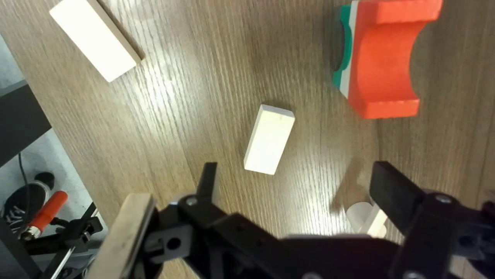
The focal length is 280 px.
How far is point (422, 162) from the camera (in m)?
0.281
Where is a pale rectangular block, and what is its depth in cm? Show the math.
Pixel: (79, 16)
Edges: (79, 48), (112, 22)
Size in the image = sqrt((112 - 79)**2 + (48 - 22)**2) = 42 px
Physical size ~ 3.1 cm
Distance = focal length * physical size / size in the image = 280 * 3.1 / 42 = 20.7 cm
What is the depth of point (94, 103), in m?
0.240
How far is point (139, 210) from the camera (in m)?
0.104
